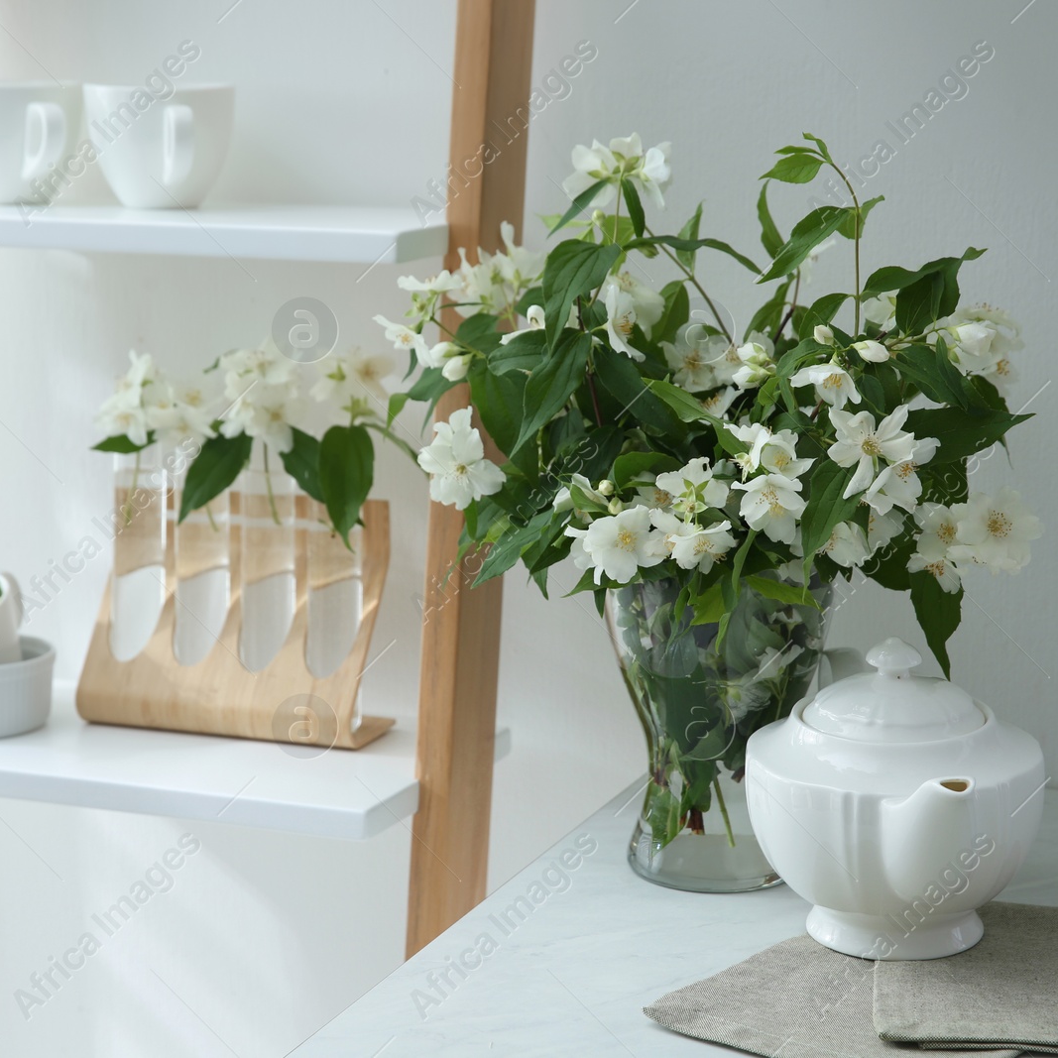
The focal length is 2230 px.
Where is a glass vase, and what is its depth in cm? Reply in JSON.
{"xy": [707, 722], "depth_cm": 119.3}
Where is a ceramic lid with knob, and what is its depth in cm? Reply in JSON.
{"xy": [892, 703], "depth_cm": 110.3}
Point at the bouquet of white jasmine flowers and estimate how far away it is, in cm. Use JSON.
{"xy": [714, 447], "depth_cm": 116.1}
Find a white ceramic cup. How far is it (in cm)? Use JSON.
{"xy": [6, 134], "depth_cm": 136.0}
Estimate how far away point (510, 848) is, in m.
1.51
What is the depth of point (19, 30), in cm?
151.4
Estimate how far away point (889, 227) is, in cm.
136.2
